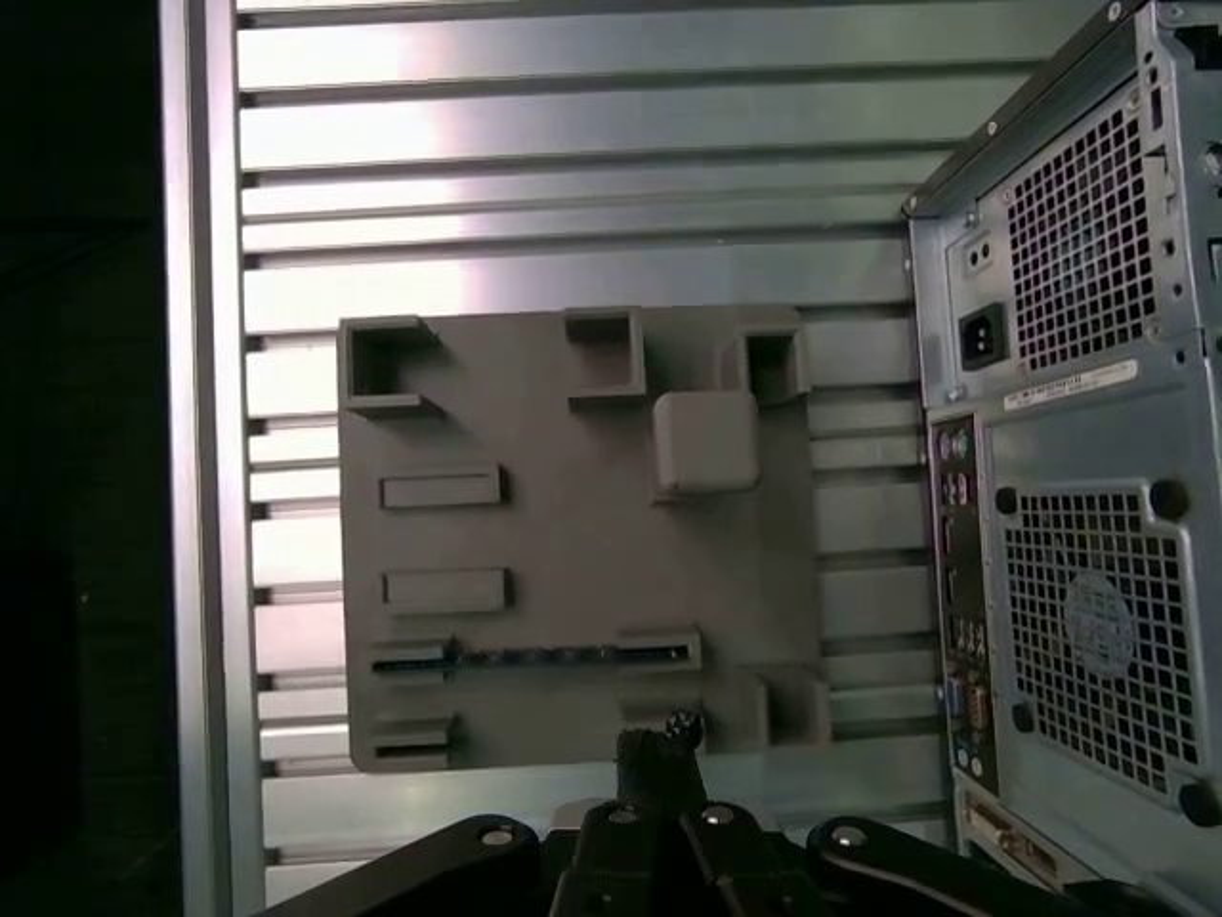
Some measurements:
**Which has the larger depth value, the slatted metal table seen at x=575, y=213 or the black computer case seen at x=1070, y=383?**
the slatted metal table

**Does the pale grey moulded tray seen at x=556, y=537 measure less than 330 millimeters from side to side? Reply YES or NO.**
YES

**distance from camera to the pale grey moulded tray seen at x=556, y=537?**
approximately 34.7 centimeters

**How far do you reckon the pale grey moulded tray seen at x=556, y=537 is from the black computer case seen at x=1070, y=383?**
approximately 21.2 centimeters

